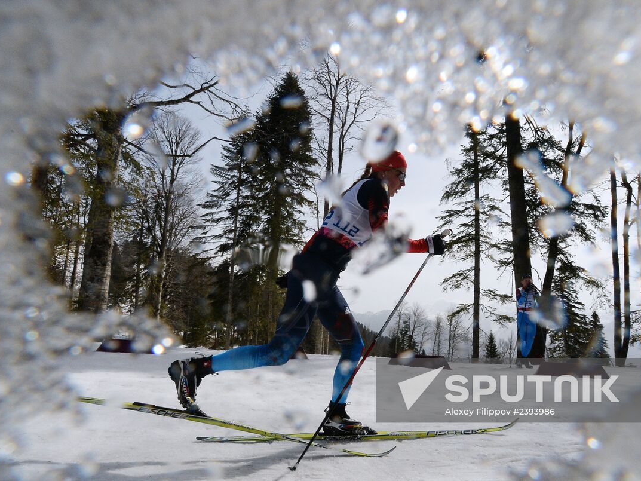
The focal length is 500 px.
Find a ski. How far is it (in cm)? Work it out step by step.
Location: (366, 437)
Opposite edges: (201, 440), (517, 420)
Size in pixels = √((517 − 201)² + (440 − 420)²) = 317 px
Actual size ≈ 178.6 cm
Depth = focal length × actual size ÷ size in pixels = 500 × 178.6 ÷ 317 = 281.7 cm
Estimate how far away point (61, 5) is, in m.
1.00
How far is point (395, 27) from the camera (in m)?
1.19
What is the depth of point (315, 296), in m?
2.79
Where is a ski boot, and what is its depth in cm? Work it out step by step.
Location: (189, 380)
Opposite edges: (187, 411), (192, 357)
Size in pixels = √((192 − 187)² + (411 − 357)²) = 54 px
Actual size ≈ 30.0 cm
Depth = focal length × actual size ÷ size in pixels = 500 × 30.0 ÷ 54 = 277.8 cm
